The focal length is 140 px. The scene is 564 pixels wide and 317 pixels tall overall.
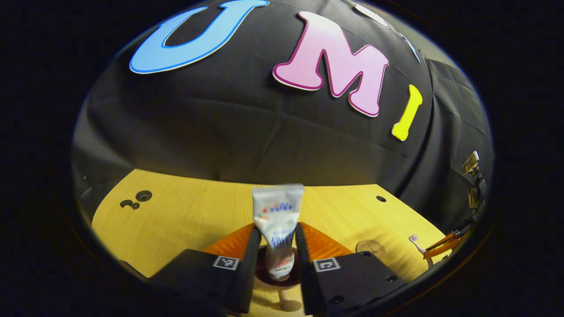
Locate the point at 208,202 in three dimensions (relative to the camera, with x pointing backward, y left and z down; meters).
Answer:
(-0.293, 0.174, 0.110)

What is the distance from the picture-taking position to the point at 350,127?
1.136 ft

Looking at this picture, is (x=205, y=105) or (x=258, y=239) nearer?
(x=258, y=239)

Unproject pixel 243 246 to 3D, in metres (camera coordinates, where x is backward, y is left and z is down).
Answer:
(-0.090, 0.030, 0.076)

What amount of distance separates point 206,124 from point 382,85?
1.659 feet

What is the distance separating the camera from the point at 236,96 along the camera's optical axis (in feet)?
0.80

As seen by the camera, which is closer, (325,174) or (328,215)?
(328,215)

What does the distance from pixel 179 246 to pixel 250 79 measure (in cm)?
37.7

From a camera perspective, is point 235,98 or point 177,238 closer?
point 177,238

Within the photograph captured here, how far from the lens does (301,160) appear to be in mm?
383

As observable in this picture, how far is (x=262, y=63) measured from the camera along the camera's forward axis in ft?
0.70

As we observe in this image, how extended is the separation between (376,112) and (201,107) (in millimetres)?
467

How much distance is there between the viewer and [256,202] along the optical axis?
4.47 inches

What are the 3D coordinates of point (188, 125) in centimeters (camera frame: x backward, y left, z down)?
(-25.4, 20.3, -9.1)

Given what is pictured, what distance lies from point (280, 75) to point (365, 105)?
251mm

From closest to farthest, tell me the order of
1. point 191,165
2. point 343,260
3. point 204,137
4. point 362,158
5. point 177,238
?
1. point 343,260
2. point 177,238
3. point 204,137
4. point 191,165
5. point 362,158

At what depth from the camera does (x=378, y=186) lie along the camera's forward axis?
1.986 feet

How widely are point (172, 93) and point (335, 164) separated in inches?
19.42

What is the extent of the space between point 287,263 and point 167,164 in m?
0.40

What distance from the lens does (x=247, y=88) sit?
239mm

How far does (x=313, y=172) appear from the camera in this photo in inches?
16.87

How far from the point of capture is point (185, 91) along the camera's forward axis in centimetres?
20.5

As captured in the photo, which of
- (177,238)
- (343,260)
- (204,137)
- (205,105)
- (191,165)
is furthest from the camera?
(191,165)
